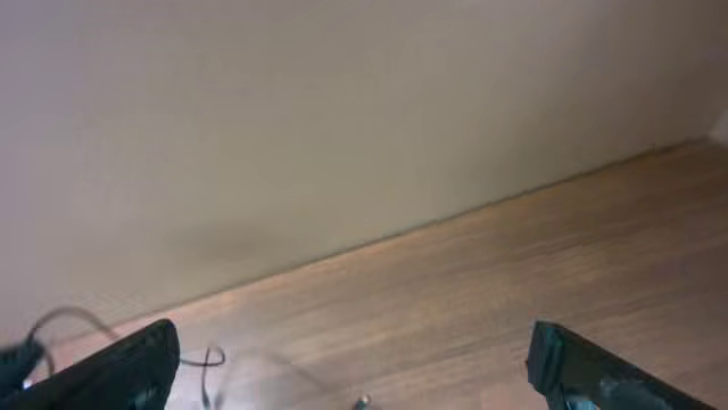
> What is the depth value of the point at (184,325)? [mm]
672
> Let me check the distance from the point at (38,80) to the point at (184,325). [mm]
458
> Depth of the point at (112,59) from the viewer? [mm]
377
> Along the viewing direction, how far away is the point at (199,347)? [mm]
636
> Does the point at (38,80) lie beyond 250 mm of the camera?
Yes
